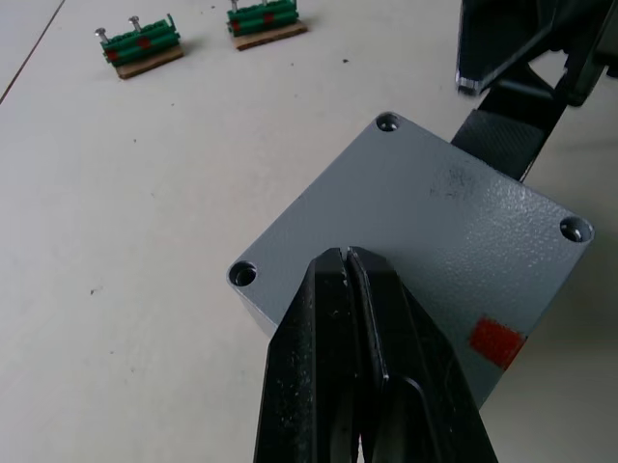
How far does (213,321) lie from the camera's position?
158 mm

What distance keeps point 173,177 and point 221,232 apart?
1.77 inches

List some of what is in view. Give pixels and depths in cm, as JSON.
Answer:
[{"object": "lid", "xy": [425, 232], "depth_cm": 11.0}]

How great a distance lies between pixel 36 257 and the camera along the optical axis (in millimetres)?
178

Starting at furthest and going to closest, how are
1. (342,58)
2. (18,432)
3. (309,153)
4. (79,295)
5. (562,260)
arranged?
(342,58) > (309,153) > (79,295) > (18,432) > (562,260)

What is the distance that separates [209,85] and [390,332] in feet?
0.699

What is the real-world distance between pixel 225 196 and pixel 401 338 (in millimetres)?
143

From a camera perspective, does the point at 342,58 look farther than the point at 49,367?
Yes

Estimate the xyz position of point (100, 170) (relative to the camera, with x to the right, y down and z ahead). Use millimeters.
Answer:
(-112, -33, 203)

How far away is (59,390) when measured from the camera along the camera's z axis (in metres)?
0.146

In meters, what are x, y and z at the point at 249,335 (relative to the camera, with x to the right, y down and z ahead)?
(-0.025, 0.043, 0.155)

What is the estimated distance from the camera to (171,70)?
0.793 feet

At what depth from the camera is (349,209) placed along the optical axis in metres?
0.115

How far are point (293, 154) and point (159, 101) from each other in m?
0.094

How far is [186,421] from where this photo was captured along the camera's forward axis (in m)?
0.139

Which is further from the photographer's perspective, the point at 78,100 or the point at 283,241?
the point at 78,100

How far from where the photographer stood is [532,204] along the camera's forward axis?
0.109 metres

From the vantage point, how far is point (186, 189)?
193 millimetres
